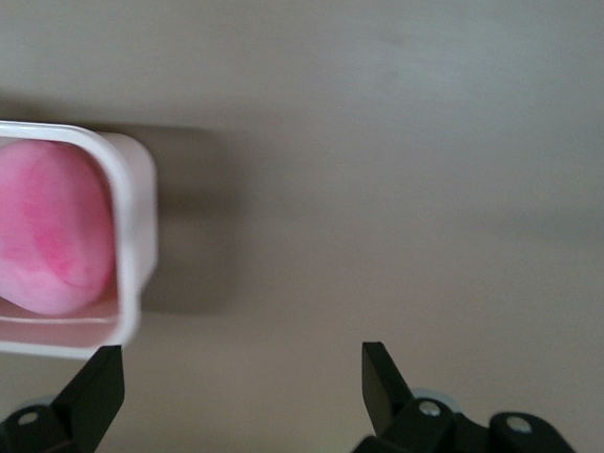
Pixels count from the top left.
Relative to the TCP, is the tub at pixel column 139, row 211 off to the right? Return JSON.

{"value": false}

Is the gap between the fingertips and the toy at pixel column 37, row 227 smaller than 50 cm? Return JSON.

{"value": true}

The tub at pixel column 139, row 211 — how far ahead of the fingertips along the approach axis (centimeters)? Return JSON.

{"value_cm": 24.4}

